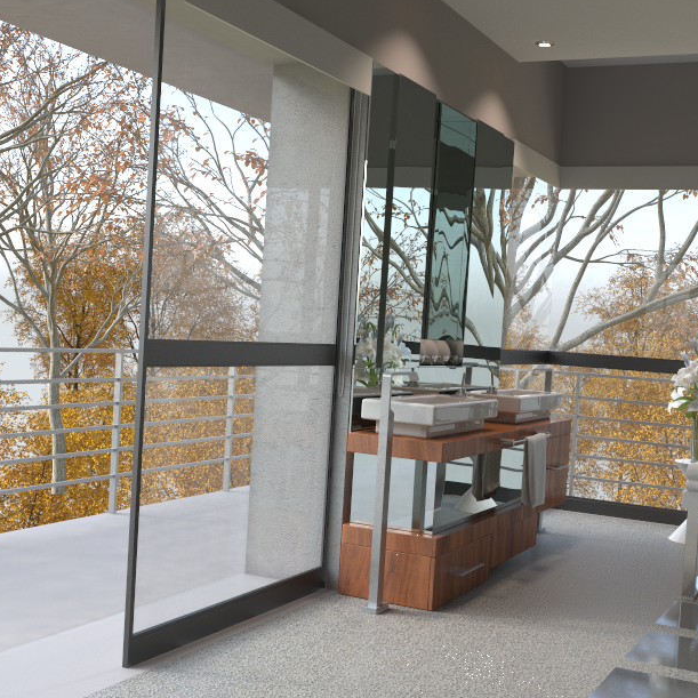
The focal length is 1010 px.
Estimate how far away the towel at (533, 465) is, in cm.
508.4
